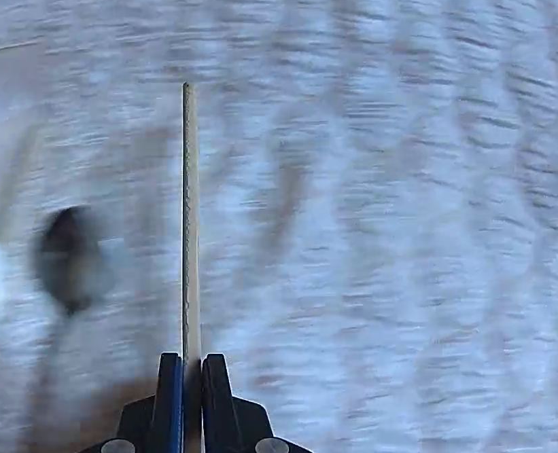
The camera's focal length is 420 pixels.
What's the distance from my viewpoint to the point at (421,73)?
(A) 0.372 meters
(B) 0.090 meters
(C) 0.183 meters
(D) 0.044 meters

C

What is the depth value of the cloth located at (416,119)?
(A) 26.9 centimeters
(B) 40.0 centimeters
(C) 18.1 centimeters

C

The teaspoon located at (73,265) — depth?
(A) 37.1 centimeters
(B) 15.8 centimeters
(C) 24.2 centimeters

B

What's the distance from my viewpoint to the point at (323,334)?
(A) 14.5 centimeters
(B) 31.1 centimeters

A

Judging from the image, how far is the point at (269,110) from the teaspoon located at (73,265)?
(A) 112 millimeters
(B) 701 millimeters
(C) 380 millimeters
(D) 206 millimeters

A

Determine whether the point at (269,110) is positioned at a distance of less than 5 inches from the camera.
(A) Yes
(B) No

B

